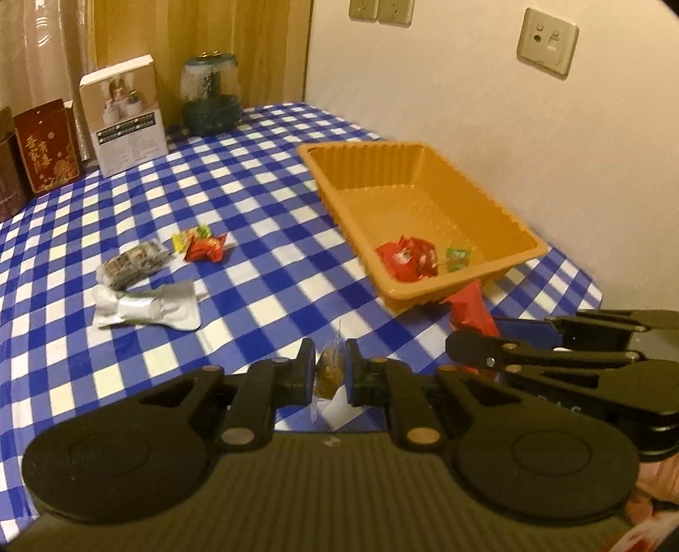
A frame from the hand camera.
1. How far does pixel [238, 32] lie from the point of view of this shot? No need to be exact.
53 centimeters
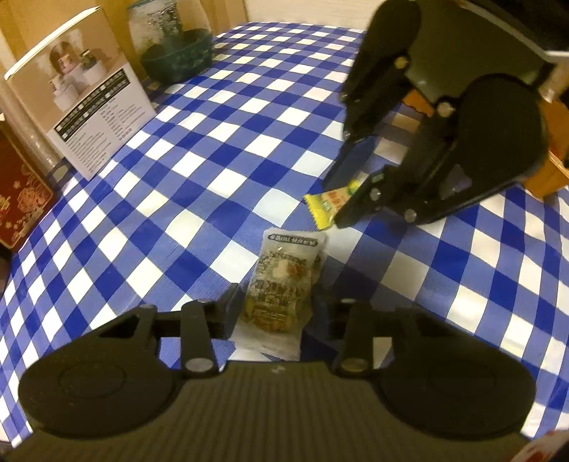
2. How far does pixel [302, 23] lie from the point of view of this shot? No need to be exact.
46 centimeters
